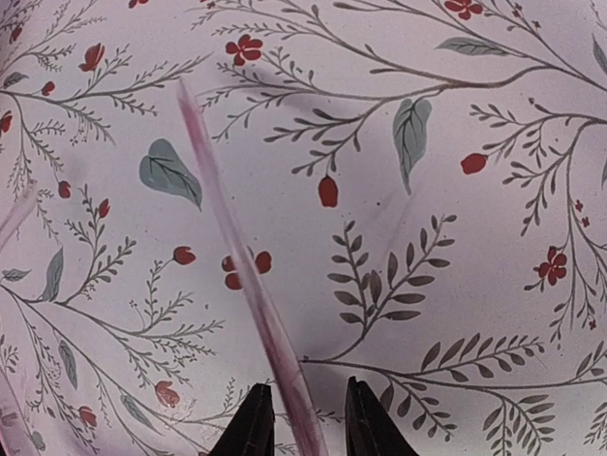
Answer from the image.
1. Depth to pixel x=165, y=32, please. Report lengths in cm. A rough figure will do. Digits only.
12
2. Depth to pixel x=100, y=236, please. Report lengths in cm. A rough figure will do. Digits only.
11
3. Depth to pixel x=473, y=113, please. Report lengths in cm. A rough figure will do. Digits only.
10
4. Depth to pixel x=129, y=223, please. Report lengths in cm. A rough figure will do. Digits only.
11
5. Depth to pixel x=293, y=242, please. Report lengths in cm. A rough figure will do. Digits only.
10
